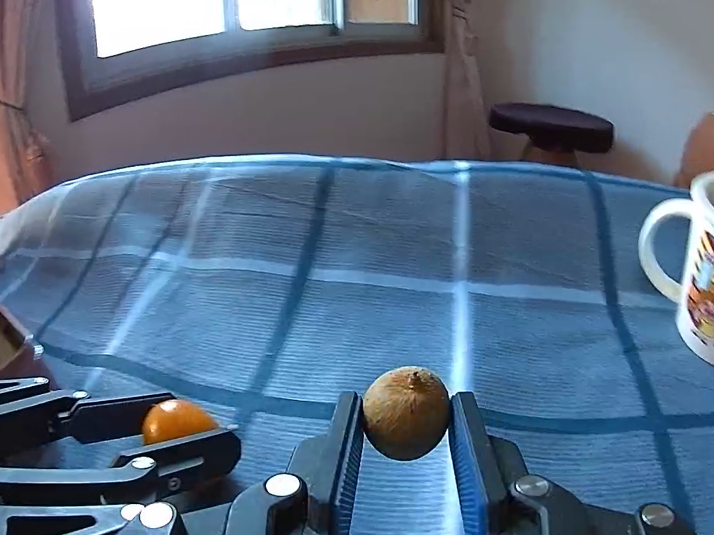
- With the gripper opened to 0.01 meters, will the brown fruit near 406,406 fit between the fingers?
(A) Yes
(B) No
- (B)
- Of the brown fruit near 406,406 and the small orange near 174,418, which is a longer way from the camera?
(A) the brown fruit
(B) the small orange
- (B)
